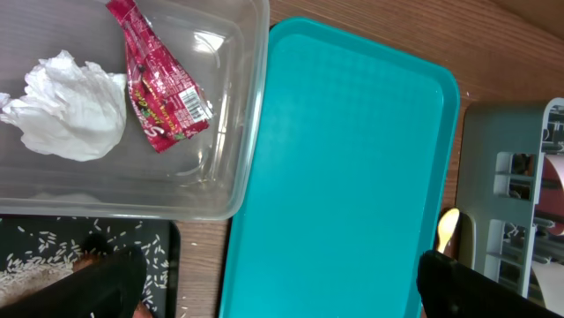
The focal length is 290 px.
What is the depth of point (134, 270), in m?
0.089
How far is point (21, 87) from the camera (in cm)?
25.0
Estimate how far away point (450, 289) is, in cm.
7.8
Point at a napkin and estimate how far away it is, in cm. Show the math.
Position in the image: (65, 105)
Opposite edges: (45, 154), (80, 67)
Size in pixels = sqrt((80 - 45)^2 + (154 - 67)^2) = 94 px
Actual size ≈ 7.8 cm
Depth = focal length * actual size / size in pixels = 290 * 7.8 / 94 = 24.1 cm
